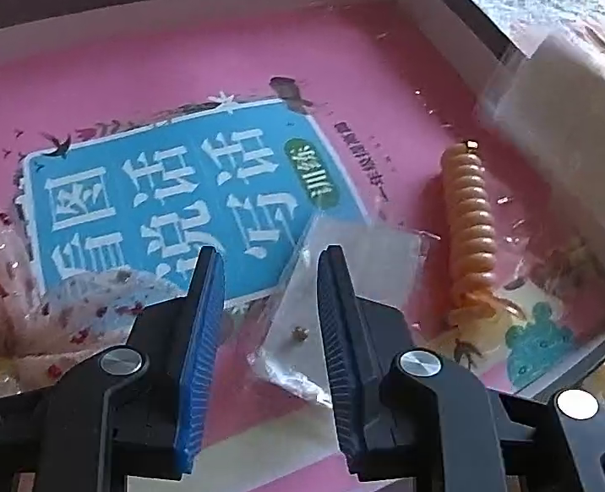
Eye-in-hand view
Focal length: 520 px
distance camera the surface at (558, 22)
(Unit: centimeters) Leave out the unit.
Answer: 31.5
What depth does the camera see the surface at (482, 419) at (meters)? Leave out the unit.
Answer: 0.071
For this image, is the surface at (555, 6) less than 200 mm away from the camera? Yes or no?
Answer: No.
